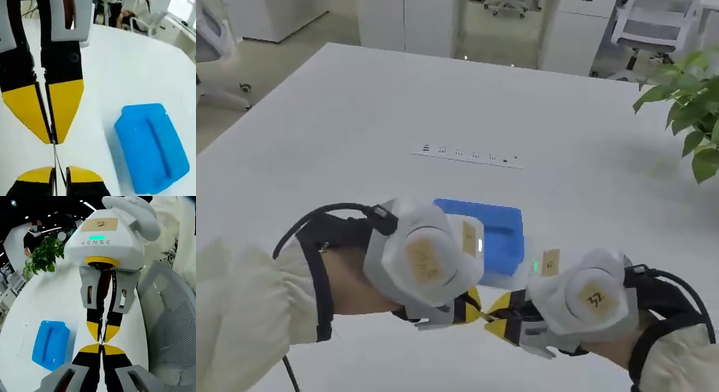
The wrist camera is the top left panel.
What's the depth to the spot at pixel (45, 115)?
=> 8.5 centimetres
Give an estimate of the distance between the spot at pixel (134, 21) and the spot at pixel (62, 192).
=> 217.2 centimetres
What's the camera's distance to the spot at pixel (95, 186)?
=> 7.4 centimetres
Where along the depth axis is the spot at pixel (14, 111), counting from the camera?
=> 7.3 centimetres
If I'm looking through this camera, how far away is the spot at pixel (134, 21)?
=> 186.2 centimetres
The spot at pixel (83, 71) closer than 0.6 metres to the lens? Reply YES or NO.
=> YES
